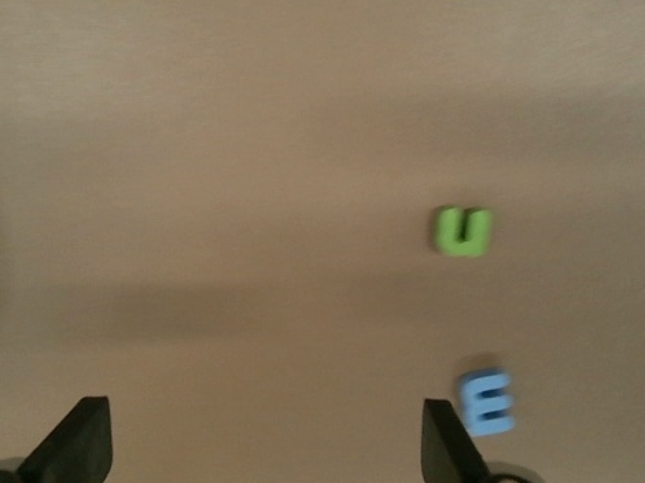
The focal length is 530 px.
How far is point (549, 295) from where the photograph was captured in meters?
0.286

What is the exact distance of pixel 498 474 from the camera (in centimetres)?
11.4

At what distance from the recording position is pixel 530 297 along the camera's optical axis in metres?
0.286

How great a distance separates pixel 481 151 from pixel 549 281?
0.262 ft

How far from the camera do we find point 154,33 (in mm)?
242

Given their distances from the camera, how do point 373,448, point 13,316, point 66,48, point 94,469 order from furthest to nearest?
point 373,448, point 13,316, point 66,48, point 94,469

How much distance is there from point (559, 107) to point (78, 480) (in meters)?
0.250

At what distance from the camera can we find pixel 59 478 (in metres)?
0.119

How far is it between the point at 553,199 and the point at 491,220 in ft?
0.105

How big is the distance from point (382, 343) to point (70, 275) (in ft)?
0.556

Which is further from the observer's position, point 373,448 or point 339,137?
point 373,448

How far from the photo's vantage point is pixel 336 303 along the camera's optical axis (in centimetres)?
28.3

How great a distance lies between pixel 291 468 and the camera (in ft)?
1.022

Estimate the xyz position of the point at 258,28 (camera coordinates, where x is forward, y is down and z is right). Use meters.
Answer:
(0.243, -0.099, -0.030)

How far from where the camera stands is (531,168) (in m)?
0.267

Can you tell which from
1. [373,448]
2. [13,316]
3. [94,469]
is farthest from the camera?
[373,448]

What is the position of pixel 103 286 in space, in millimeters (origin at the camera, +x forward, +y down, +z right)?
(276, 24, -116)

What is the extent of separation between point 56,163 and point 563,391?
0.296 meters

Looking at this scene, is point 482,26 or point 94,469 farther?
point 482,26

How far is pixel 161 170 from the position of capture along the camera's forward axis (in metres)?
0.260

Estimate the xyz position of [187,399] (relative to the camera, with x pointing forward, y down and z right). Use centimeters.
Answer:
(29.7, 8.9, -7.6)

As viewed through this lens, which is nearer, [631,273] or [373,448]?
[631,273]

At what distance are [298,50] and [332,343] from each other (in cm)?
15.2
